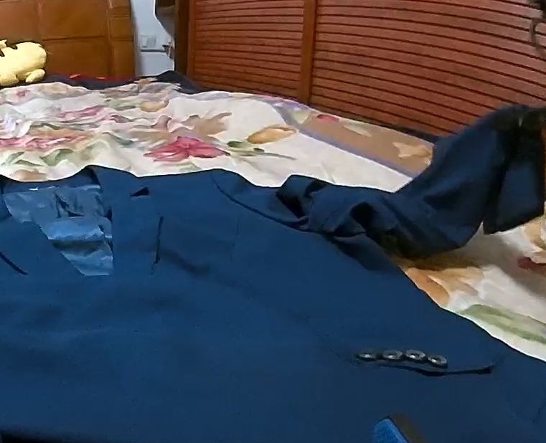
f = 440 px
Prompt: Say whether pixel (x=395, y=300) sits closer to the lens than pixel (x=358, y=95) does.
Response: Yep.

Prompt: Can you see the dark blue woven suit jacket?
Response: Yep.

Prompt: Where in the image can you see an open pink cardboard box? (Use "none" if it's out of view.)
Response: none

